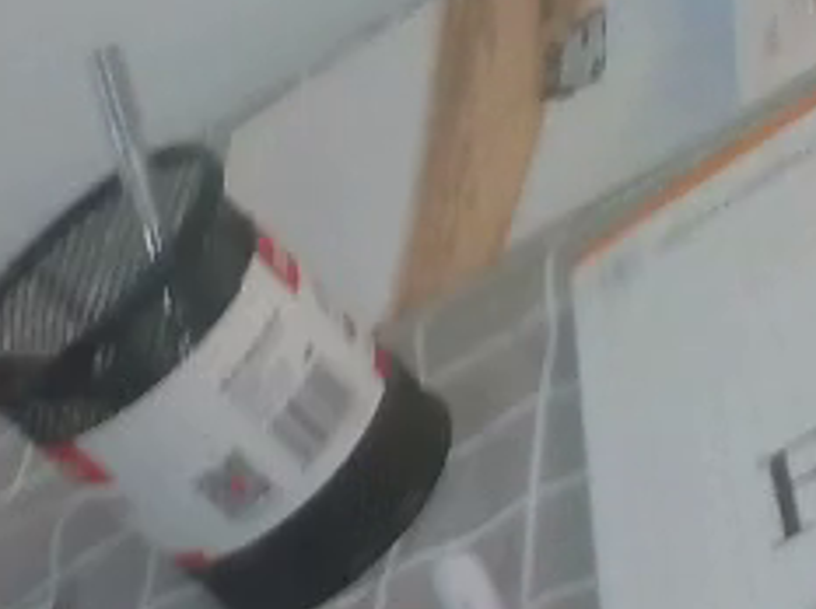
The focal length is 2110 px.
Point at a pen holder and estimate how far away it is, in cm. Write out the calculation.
Position in the image: (190, 390)
Edges: (42, 231), (373, 562)
Apparent size = √((373 − 42)² + (562 − 231)²) = 468 px
Physical size ≈ 12.3 cm
Distance = focal length × physical size / apparent size = 2110 × 12.3 / 468 = 55.5 cm
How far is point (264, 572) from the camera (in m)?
0.540
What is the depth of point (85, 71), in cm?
85.3
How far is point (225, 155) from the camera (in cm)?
81.1
